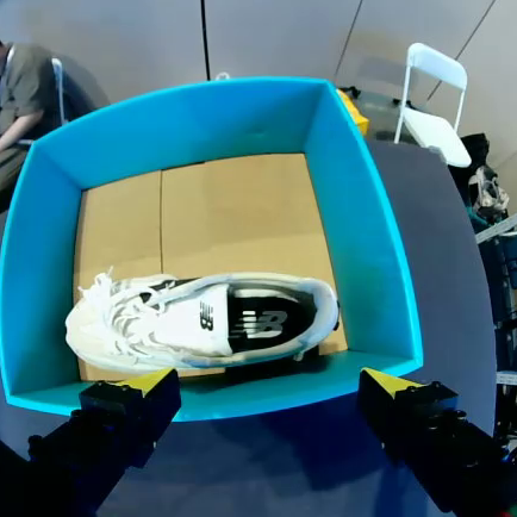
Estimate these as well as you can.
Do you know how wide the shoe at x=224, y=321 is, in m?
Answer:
Around 0.068 metres.
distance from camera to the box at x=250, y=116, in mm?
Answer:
Around 253 millimetres.
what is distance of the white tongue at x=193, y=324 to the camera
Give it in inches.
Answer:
Around 7.1 inches.
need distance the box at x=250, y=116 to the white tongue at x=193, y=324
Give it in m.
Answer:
Around 0.243 metres.
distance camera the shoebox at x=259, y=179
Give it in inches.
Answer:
Around 12.7 inches.
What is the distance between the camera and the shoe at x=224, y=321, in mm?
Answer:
Around 176 millimetres.
